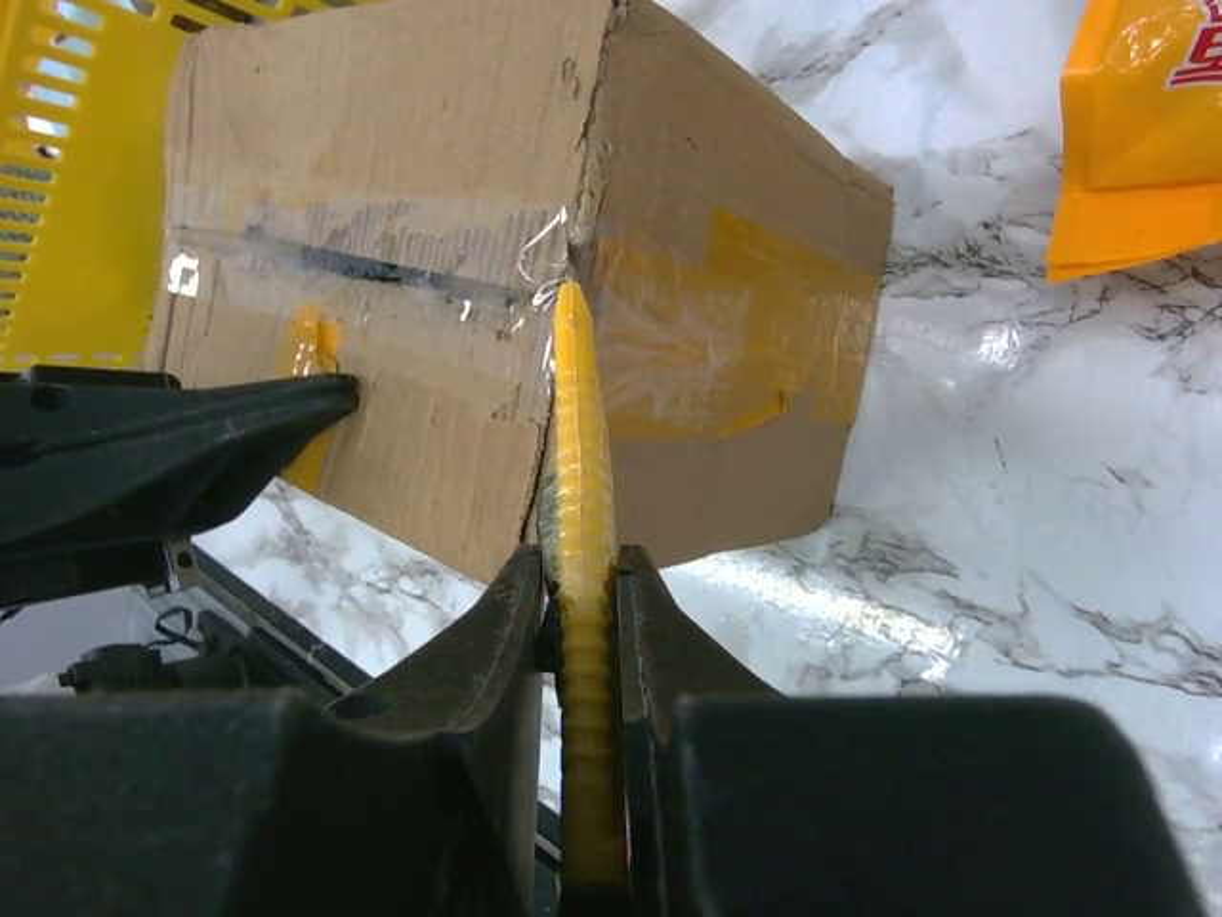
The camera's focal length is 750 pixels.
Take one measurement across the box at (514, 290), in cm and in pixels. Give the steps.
Real size ≈ 29.1 cm
Edges: (167, 290), (877, 290)
Apparent size = 877 - 167 = 710 px
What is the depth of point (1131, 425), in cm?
25.3
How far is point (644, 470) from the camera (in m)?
0.210
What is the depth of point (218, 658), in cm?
65.1
